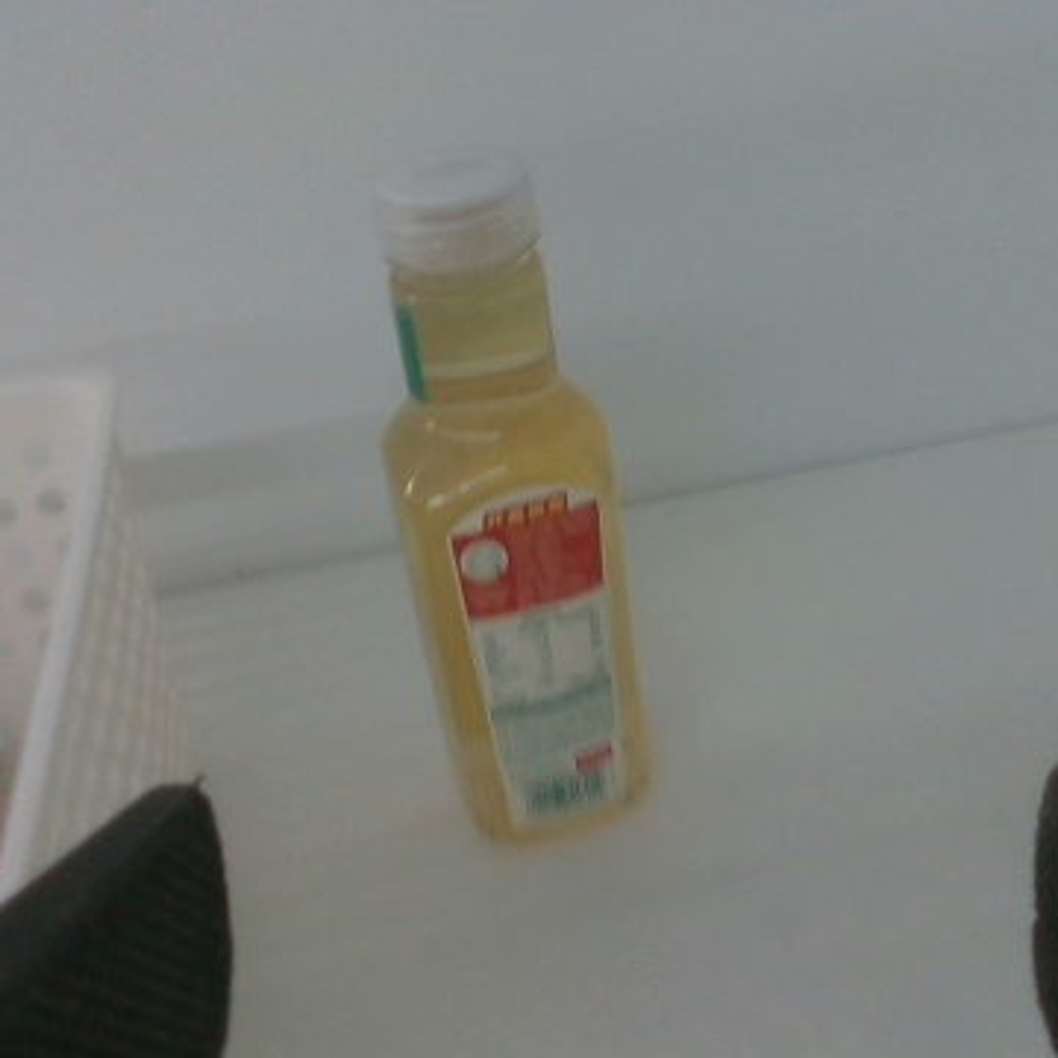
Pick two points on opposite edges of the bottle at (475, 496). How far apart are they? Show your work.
Actual size ≈ 6.1 cm
Opposite edges: (395, 513), (611, 470)
Size in pixels = √((611 − 395)² + (513 − 470)²) = 220 px
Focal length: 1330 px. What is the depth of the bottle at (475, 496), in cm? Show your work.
Distance = focal length × actual size / size in pixels = 1330 × 6.1 / 220 = 36.9 cm
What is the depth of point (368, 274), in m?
0.511
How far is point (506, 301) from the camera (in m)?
0.341
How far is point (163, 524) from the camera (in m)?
0.555
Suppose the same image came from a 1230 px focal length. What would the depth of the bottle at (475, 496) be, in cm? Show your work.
Distance = focal length × actual size / size in pixels = 1230 × 6.1 / 220 = 34.1 cm
